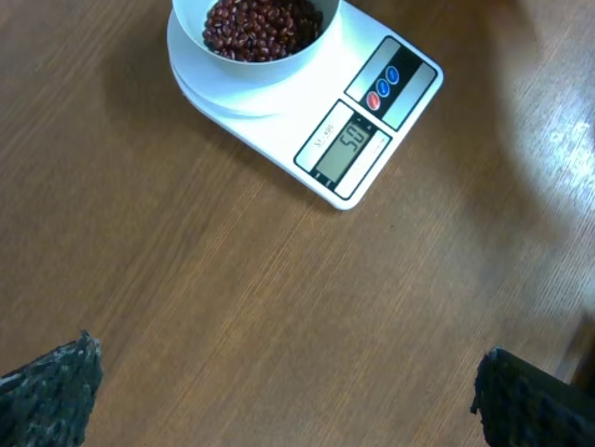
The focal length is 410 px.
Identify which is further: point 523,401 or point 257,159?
point 257,159

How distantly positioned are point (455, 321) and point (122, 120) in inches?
12.95

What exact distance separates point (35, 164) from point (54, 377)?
33.7cm

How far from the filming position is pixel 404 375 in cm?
31.4

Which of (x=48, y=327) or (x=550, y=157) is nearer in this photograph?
(x=48, y=327)

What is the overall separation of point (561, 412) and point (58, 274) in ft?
1.17

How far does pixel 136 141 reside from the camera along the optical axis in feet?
1.16

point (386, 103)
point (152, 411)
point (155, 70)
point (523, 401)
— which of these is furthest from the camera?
point (155, 70)

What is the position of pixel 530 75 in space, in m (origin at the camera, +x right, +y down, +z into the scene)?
(0.210, -0.133, 0.363)

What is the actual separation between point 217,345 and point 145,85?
236 millimetres

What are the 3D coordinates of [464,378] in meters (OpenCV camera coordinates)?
(0.130, 0.121, 0.314)

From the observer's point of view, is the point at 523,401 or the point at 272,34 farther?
the point at 272,34

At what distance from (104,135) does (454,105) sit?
1.016 ft

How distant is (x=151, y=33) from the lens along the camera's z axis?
0.37 metres

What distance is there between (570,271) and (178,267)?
1.050ft

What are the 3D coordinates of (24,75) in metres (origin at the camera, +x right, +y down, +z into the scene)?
(-0.250, -0.135, 0.365)

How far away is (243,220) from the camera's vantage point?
13.30 inches

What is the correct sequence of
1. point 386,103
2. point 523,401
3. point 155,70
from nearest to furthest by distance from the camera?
point 523,401 → point 386,103 → point 155,70

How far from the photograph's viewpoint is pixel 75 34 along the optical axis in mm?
373

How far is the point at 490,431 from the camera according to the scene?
9.5 cm

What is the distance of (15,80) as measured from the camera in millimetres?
365

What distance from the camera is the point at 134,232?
0.34 metres

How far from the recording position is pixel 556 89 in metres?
0.36
